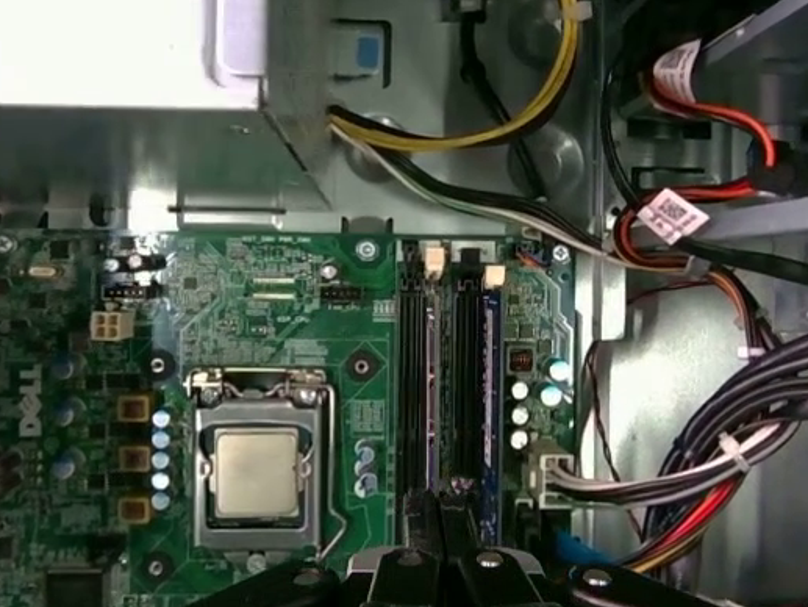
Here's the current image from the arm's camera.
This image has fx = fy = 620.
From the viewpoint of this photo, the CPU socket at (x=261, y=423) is 22.4 centimeters away.
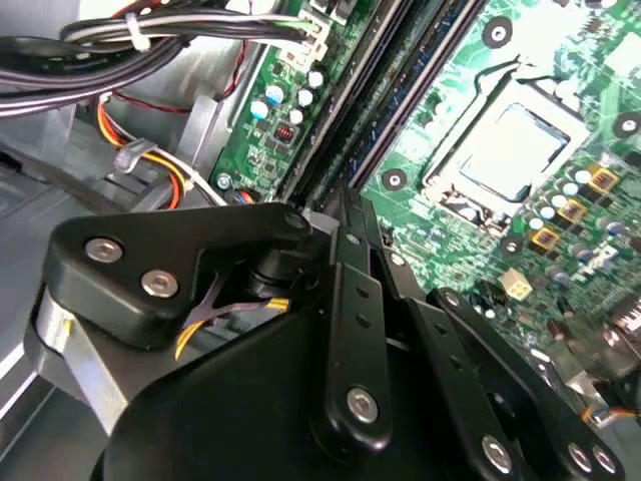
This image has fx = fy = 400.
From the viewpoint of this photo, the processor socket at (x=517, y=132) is 17.5 centimeters away.
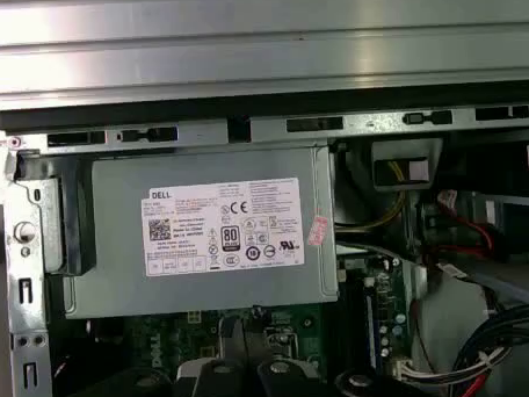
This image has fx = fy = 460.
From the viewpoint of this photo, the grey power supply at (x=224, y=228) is 22.4 centimeters away.
